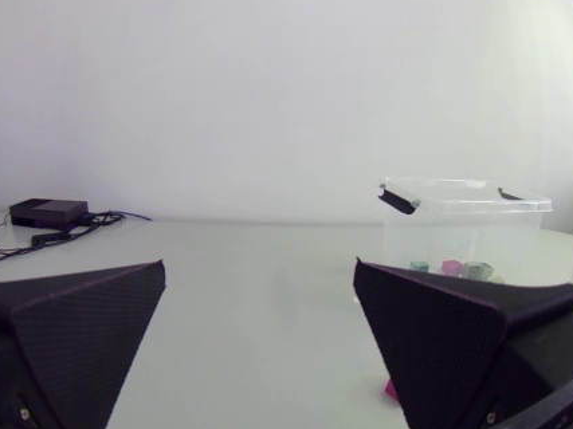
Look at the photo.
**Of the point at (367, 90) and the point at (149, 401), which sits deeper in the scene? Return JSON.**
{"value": "point at (367, 90)"}

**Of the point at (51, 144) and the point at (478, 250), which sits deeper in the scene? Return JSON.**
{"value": "point at (51, 144)"}

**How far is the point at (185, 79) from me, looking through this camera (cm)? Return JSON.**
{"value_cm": 69.9}

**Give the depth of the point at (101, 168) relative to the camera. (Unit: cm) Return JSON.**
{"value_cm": 74.8}

